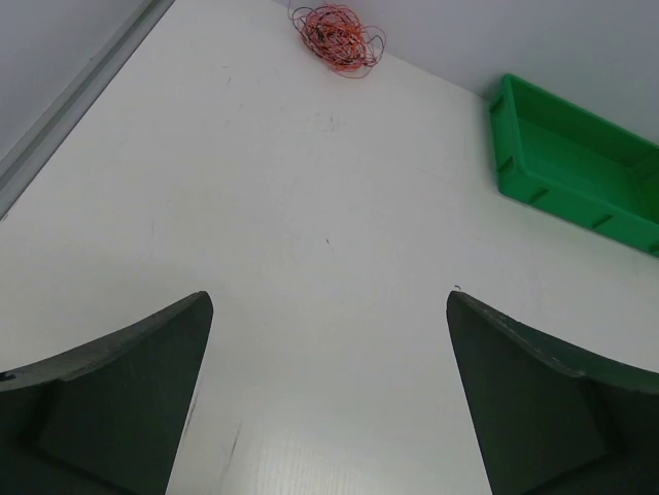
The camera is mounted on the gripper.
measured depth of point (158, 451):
0.106 meters
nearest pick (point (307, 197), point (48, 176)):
Point (48, 176)
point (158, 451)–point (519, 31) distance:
0.784 meters
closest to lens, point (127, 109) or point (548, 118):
Point (127, 109)
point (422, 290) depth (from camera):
0.471 meters
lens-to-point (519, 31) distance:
0.638 meters
